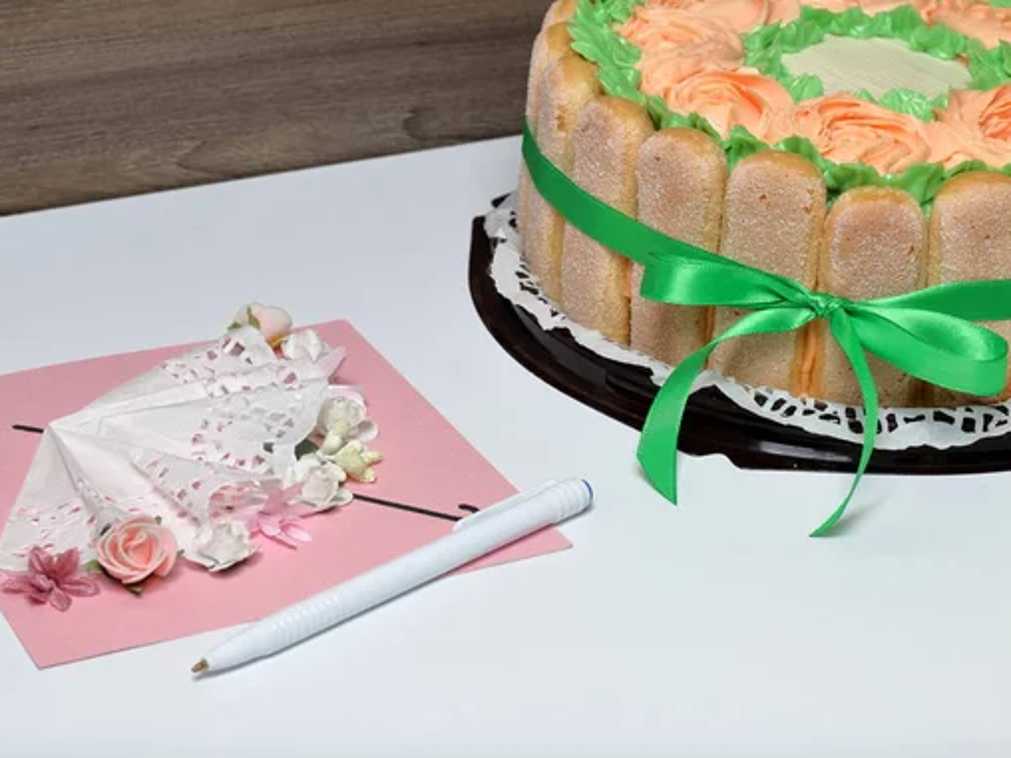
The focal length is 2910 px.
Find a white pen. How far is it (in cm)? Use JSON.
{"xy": [403, 575], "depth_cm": 87.2}
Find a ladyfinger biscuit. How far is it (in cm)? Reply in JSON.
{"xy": [534, 86], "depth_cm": 101.9}
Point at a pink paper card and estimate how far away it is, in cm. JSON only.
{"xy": [192, 597], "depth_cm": 87.2}
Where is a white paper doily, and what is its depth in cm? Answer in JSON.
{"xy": [172, 448], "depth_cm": 91.9}
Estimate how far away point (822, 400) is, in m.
0.957
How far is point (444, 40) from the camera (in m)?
1.150
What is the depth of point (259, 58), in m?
1.119
